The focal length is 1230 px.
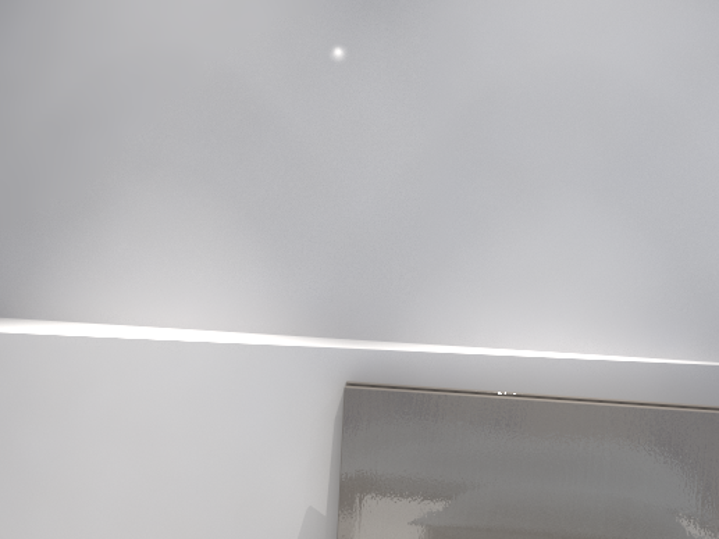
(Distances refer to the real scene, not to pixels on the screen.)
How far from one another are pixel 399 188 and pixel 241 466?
76 centimetres

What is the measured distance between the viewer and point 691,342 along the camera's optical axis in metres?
3.01

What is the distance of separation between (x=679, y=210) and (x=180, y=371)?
1237 millimetres

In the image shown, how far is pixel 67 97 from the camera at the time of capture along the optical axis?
3.03m

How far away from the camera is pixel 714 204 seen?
9.76 ft

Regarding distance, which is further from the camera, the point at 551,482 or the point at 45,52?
the point at 45,52

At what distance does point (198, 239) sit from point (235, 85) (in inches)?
15.5

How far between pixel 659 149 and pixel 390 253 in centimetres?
68

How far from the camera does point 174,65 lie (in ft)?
9.87

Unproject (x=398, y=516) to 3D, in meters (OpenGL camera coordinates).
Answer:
(0.08, -0.55, -2.84)

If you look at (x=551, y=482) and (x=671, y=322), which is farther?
(x=671, y=322)

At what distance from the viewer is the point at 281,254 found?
3.04 metres

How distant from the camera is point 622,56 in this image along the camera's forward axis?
2955 millimetres

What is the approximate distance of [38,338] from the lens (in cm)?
286

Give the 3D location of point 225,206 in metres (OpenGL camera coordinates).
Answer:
(-0.33, 0.16, -3.03)

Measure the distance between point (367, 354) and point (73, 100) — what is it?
3.18 feet

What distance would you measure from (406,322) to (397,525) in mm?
489

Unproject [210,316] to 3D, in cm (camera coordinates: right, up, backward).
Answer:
(-37, -12, -306)

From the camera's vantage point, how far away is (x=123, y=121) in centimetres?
303

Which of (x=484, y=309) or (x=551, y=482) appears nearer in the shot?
(x=551, y=482)

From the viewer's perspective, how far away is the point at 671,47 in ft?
9.68
